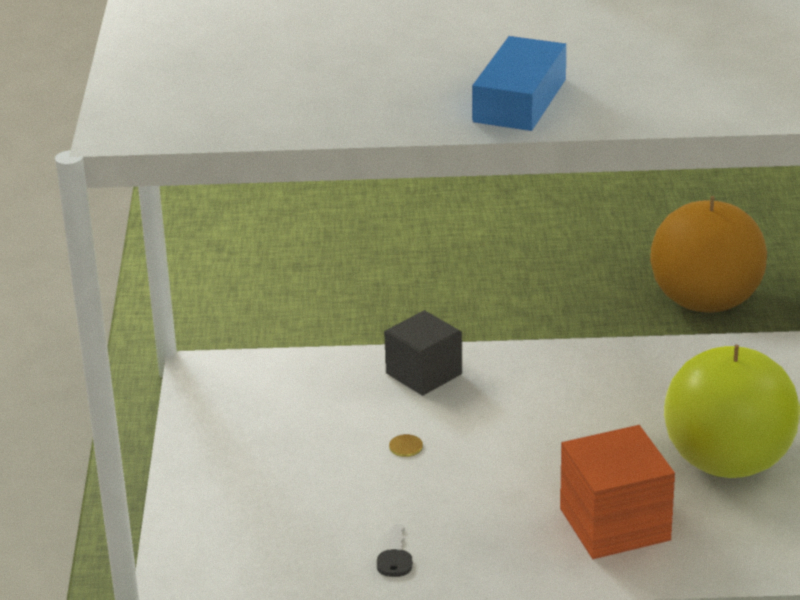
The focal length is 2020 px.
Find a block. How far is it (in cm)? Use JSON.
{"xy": [616, 491], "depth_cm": 107.5}
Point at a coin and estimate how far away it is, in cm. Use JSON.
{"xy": [405, 445], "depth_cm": 118.3}
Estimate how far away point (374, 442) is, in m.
1.190
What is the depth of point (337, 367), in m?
1.256
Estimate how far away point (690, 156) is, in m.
0.922
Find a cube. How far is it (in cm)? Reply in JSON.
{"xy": [423, 352], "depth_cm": 121.0}
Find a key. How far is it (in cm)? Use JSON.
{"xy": [395, 555], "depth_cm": 109.8}
